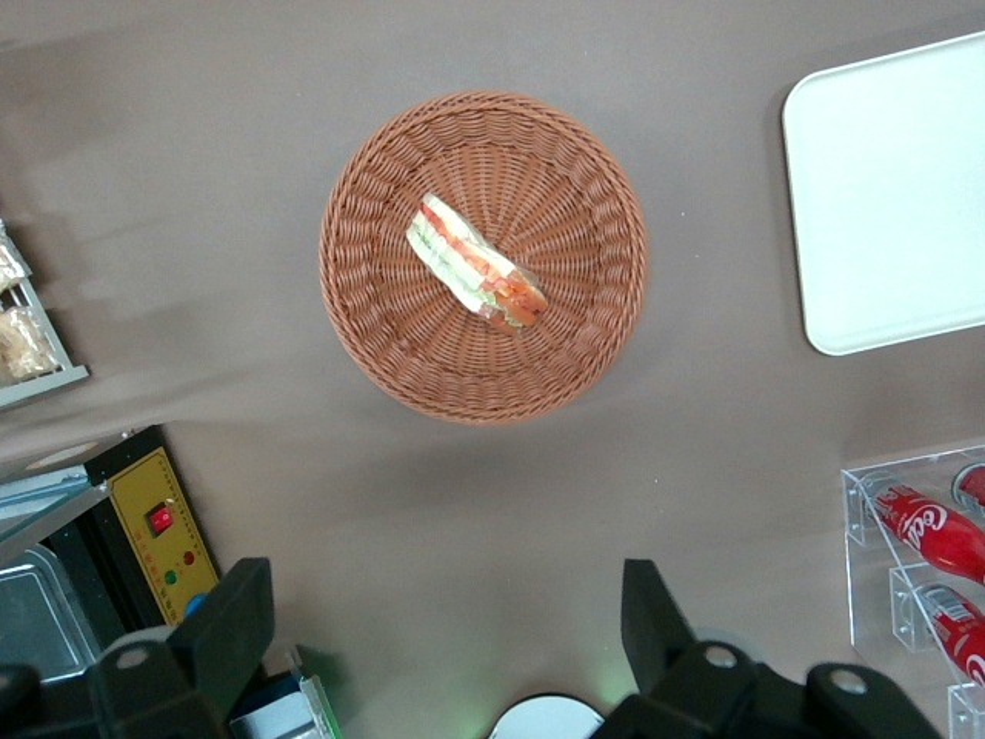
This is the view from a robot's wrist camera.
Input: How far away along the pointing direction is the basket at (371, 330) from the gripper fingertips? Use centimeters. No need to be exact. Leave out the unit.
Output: 42
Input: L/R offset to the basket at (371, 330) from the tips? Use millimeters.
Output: 105 left
